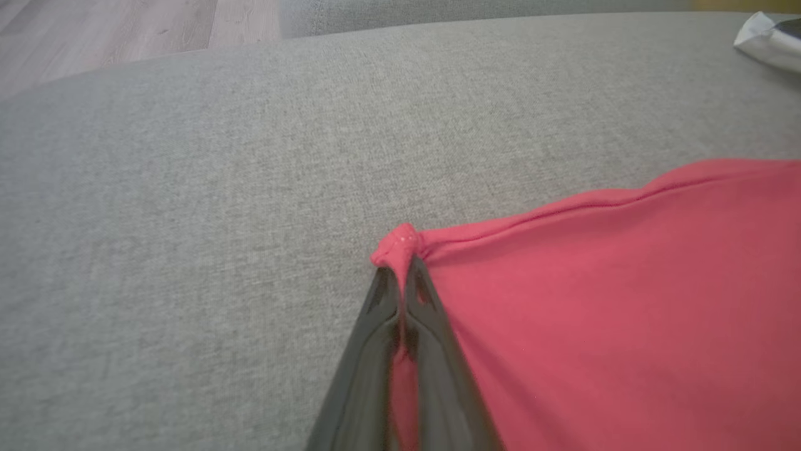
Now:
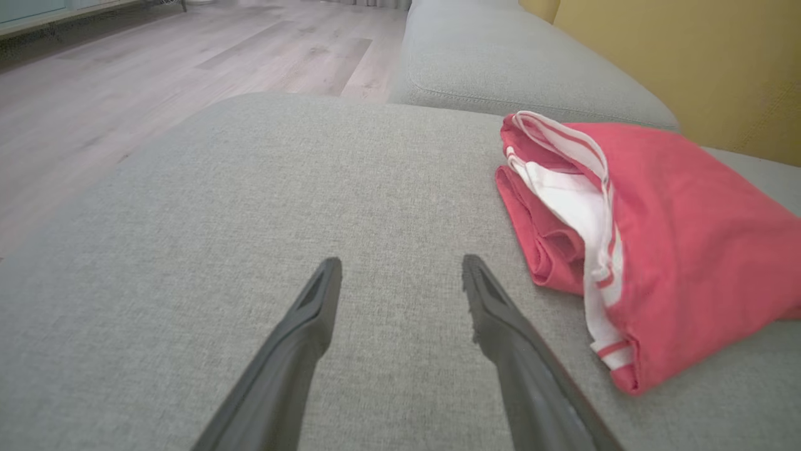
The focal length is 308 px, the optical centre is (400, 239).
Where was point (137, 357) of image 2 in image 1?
out of view
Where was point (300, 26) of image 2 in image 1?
out of view
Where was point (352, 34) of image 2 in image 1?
out of view
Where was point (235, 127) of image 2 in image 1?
out of view
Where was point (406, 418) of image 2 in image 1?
out of view
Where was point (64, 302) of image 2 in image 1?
out of view
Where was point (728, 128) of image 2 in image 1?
out of view
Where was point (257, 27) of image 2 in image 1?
out of view
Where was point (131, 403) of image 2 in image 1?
out of view
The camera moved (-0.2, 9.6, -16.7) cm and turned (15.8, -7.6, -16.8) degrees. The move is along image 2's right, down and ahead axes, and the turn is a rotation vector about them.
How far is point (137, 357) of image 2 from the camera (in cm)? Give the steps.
In image 1: out of view, so can't triangulate
Depth by eye ≈ 13.9 cm
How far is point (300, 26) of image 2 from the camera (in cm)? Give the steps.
In image 1: out of view, so can't triangulate
Depth by eye ≈ 216.1 cm
